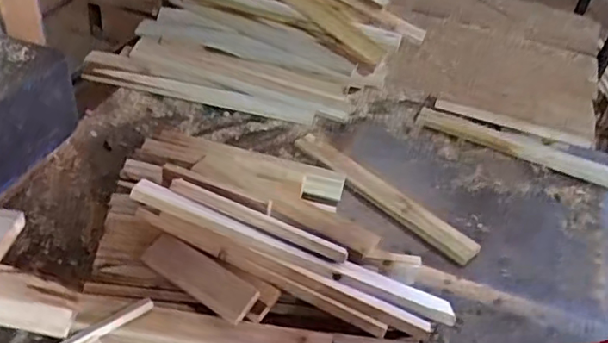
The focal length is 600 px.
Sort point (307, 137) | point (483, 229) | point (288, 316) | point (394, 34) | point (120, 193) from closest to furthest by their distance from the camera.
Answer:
point (288, 316)
point (120, 193)
point (483, 229)
point (307, 137)
point (394, 34)

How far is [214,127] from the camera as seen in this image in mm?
1140

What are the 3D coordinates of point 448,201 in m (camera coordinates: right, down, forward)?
(0.252, 0.052, 1.044)

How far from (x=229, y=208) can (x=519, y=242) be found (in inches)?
19.85

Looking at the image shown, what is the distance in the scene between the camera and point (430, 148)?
45.19 inches

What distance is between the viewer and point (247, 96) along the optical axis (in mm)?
1212

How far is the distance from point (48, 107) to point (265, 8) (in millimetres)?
627

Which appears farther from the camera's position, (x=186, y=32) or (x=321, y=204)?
(x=186, y=32)

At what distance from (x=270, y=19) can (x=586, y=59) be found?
74.5cm

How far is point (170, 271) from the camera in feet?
2.519

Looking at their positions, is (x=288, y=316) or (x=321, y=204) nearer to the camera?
(x=288, y=316)

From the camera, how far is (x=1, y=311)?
0.492 m

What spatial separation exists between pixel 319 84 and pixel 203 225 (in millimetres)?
554

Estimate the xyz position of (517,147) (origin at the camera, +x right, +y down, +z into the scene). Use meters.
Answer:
(0.410, -0.046, 1.150)

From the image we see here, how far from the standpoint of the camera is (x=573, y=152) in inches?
45.45

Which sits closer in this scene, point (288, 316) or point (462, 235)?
point (288, 316)

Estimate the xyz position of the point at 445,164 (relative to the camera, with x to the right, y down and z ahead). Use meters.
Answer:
(0.266, -0.014, 1.124)

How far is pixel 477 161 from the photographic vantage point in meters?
1.135

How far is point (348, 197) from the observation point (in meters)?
1.003

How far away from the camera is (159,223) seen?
2.596ft

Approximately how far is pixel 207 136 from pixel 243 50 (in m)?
0.273

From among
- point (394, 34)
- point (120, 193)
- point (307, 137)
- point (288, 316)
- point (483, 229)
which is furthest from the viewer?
point (394, 34)

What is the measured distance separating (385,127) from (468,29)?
0.429 m
